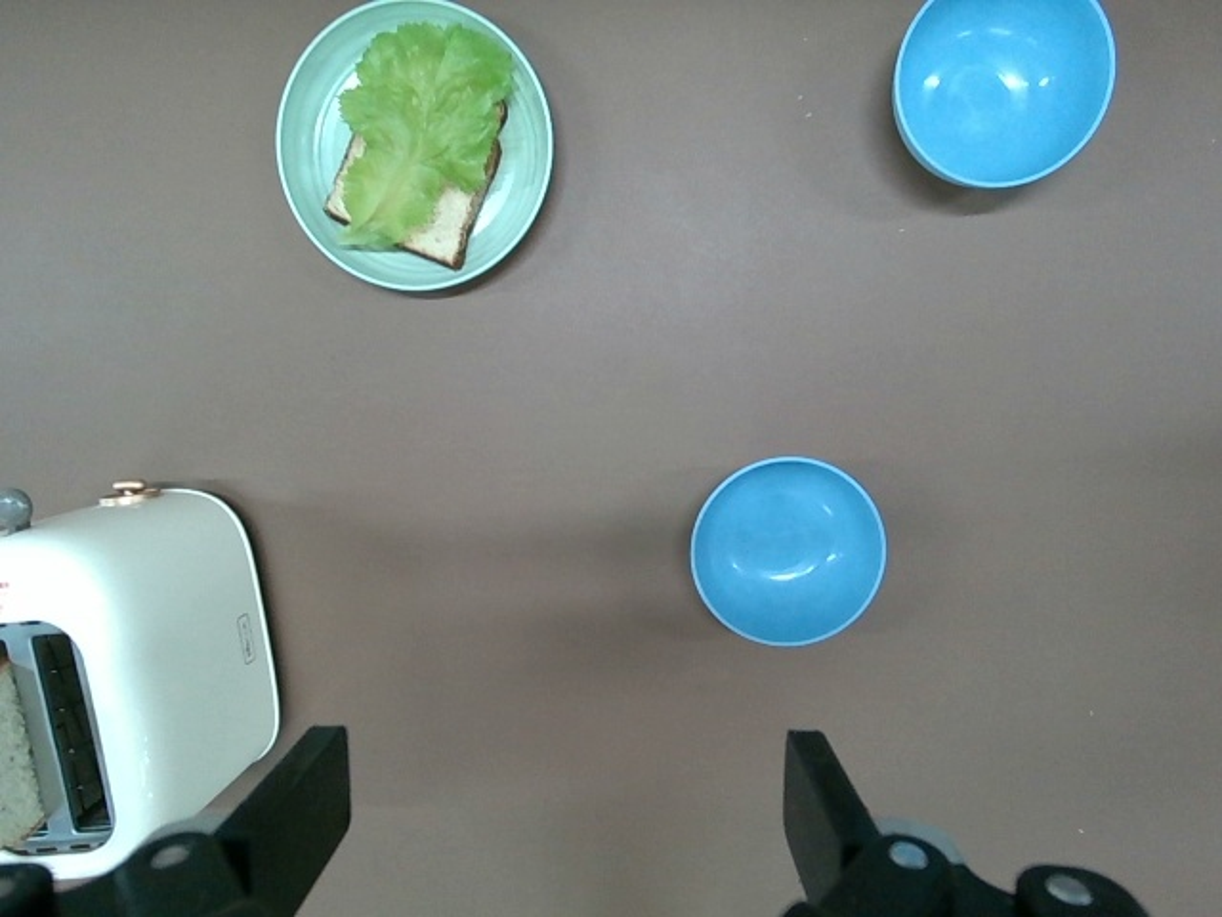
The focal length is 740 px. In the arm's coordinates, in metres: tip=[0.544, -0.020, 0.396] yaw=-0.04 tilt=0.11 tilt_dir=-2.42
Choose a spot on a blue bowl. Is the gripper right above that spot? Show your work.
Blue bowl: pixel (787, 551)
Spot straight below the gripper: (646, 461)
Offset right in the image ~ 0.105 m
Offset up in the image ~ -0.067 m
Image right, in the arm's axes = (cos(yaw), sin(yaw)) = (cos(-0.04), sin(-0.04)) = (0.999, -0.040)
Image up, in the arm's axes = (-sin(yaw), cos(yaw)) = (0.040, 0.999)
Move = offset right * image right + offset up * image up = 0.105 * (0.999, -0.040) + (-0.067) * (0.040, 0.999) = (0.102, -0.071) m
Goal = tip + move = (0.544, -0.020) + (0.102, -0.071) = (0.646, -0.091) m
Length of the move = sqrt(0.102**2 + (-0.071)**2) = 0.124 m
Lined up (within 0.02 m)? 0.124 >= 0.02, so no
